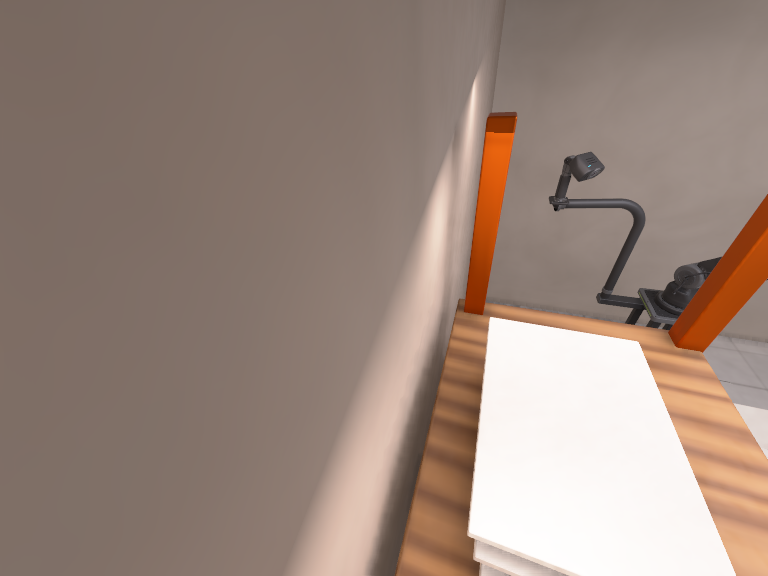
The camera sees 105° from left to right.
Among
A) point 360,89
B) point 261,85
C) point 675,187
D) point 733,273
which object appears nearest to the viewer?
point 261,85

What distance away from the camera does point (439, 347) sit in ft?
2.509

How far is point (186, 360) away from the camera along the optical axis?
3.34 inches

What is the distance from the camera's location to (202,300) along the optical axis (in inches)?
3.42

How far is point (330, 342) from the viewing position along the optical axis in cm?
17.0

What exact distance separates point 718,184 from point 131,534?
254.7cm

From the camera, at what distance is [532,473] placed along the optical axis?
1.073ft

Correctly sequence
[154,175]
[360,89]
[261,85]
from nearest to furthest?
[154,175] → [261,85] → [360,89]

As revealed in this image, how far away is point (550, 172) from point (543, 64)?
58.0 cm

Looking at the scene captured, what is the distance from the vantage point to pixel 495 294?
8.324ft

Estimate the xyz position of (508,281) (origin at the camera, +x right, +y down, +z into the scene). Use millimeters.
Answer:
(1018, -53, 2422)

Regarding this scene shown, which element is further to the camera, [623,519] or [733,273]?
[733,273]

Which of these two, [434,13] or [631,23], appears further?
[631,23]

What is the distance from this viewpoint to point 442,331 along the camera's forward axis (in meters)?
0.778

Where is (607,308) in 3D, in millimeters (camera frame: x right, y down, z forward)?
(1718, 158, 2277)

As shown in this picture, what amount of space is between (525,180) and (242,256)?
219.5 centimetres

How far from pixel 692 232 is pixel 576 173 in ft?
5.186

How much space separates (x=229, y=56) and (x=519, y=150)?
213.2 cm

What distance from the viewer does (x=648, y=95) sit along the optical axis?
1.520 metres

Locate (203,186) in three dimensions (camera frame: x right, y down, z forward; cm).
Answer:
(-5.0, -2.8, 8.2)

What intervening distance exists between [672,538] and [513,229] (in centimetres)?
210.3

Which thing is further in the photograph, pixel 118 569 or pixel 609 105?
pixel 609 105

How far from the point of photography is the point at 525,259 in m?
2.262
